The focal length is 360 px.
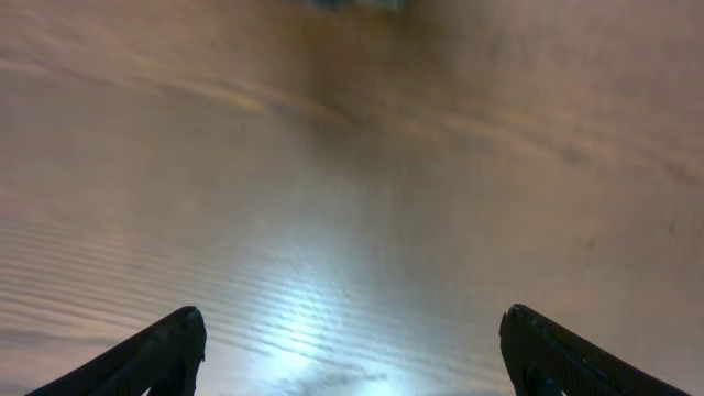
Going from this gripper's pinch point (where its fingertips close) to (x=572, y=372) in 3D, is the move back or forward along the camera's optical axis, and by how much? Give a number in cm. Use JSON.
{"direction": "back", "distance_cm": 2.9}

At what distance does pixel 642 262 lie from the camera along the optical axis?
273mm

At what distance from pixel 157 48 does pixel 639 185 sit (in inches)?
14.80

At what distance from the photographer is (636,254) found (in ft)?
0.895

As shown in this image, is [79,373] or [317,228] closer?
[79,373]

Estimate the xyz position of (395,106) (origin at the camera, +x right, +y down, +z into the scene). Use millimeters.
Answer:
(30, -68, 264)

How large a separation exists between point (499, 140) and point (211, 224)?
22.4cm

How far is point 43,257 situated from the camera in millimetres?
262

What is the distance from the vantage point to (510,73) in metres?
0.266

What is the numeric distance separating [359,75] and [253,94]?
0.079 m

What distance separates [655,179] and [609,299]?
9.8cm

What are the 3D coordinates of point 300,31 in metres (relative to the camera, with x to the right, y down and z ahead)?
(-0.039, -0.123, 0.261)

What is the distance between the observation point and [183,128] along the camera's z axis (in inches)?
10.29

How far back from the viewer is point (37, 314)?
26.4 centimetres

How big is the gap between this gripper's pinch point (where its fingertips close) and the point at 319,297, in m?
0.180

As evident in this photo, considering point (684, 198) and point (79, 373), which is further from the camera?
point (684, 198)

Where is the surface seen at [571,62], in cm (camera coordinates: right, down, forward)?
(16.4, -10.3, 26.6)

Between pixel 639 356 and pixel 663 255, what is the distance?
0.081 meters

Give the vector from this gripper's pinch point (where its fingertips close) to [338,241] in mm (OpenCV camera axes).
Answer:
(-11, -2, 172)

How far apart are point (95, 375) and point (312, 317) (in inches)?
8.56

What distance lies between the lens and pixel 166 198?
0.263 m

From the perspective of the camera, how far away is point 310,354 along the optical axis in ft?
0.885

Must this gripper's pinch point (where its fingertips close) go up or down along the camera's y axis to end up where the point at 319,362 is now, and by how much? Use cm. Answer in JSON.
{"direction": "down", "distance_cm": 9.1}

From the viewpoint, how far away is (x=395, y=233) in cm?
26.8
